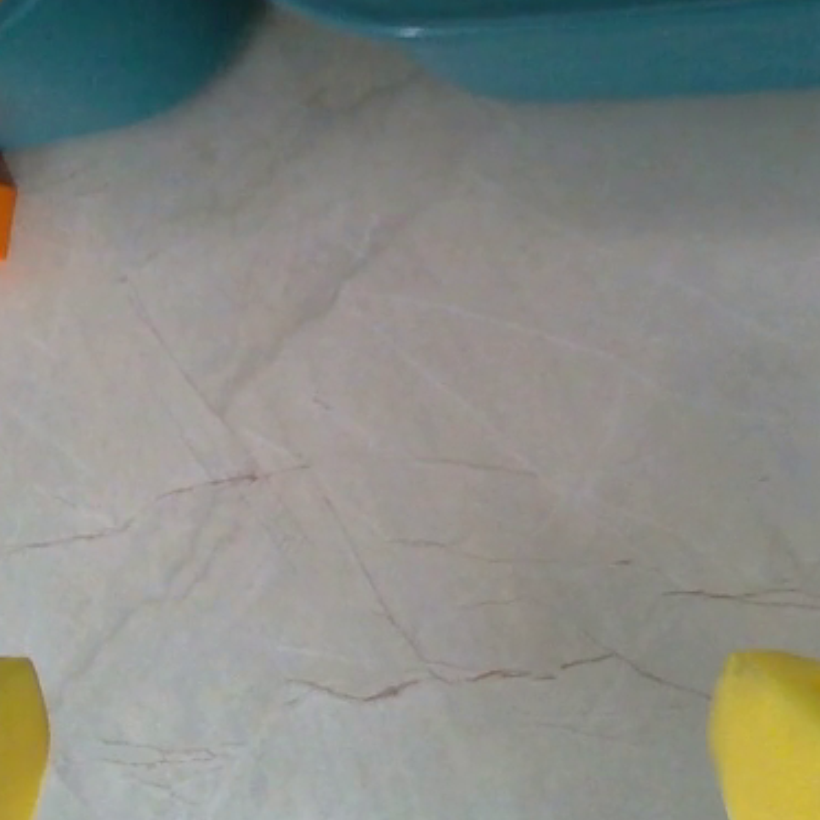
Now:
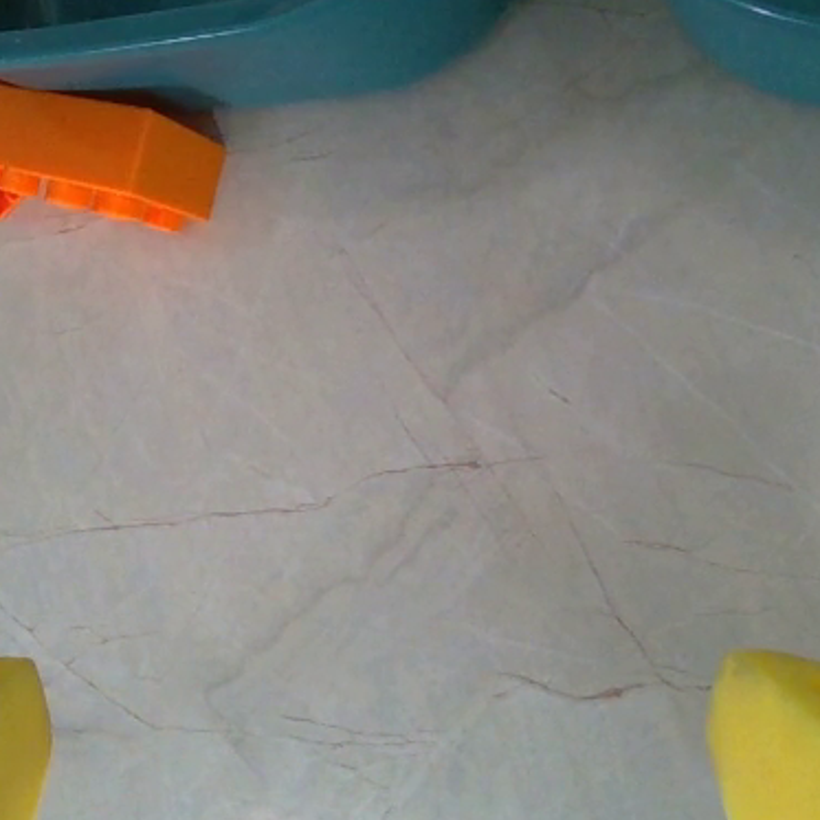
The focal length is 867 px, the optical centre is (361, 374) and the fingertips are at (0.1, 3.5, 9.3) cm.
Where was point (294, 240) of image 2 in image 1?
[81, 272]
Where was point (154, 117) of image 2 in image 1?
out of view
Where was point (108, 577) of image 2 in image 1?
out of view
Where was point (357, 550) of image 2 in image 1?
[155, 570]
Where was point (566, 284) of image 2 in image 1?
[321, 293]
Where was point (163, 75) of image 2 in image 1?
out of view
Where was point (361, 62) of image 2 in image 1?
[101, 93]
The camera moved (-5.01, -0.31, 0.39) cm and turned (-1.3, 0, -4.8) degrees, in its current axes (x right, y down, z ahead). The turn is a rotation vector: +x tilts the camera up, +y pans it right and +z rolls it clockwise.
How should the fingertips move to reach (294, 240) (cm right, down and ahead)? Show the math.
Same point in image 1: (81, 272)
Lens distortion: small
Corrected for the turn = (81, 272) rotated by (1.3, 0, 4.8) degrees = (90, 229)
Parallax in x = 90 − 294 = -204 px
Pixels from centre = 90 − 361 = -271 px
Depth = (focal length × move right − pixels from centre × move ahead) ÷ parallax = (867 × (-5.01) − (-271) × 0.39) ÷ (-204) = (-4343.67 − (-105.69)) ÷ (-204) = -4237.98 ÷ (-204) = 20.8 cm
Right of the camera = (x − centre x) × depth ÷ focal length = (294 − 361) × 20.8 ÷ 867 = -1.6 cm
Down from the camera = (y − centre y) × depth ÷ focal length = (240 − 374) × 20.8 ÷ 867 = -3.2 cm
From the fingertips = (right, down, depth) − fingertips = (-1.6, -3.2, 20.8) − (0.1, 3.5, 9.3) = (-1.7, -6.7, 11.5) cm
If I closed now, would that point be between the fingertips? no
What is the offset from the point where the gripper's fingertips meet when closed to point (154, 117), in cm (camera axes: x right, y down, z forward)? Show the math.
Same point in image 1: out of view, so can't triangulate
Estimated depth ≈ 18.7 cm
Right of the camera = (x − centre x) × depth ÷ focal length = (154 − 361) × 18.7 ÷ 867 = -4.5 cm
Down from the camera = (y − centre y) × depth ÷ focal length = (117 − 374) × 18.7 ÷ 867 = -5.5 cm
From the fingertips = (right, down, depth) − fingertips = (-4.5, -5.5, 18.7) − (0.1, 3.5, 9.3) = (-4.6, -9.0, 9.4) cm
If I closed now, would that point be between the fingertips? no
